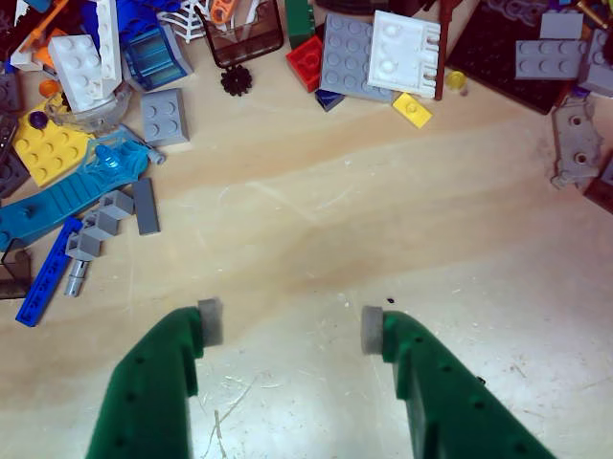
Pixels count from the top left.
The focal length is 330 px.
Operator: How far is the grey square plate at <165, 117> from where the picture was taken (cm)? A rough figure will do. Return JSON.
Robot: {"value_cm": 15}
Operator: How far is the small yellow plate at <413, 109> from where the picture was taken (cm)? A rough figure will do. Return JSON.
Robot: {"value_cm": 15}
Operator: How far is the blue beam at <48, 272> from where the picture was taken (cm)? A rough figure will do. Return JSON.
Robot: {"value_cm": 14}
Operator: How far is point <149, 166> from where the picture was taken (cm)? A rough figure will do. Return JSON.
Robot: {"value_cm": 15}
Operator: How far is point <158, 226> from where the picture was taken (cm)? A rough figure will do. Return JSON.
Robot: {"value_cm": 15}
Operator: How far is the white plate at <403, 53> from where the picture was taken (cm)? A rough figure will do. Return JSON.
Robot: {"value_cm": 14}
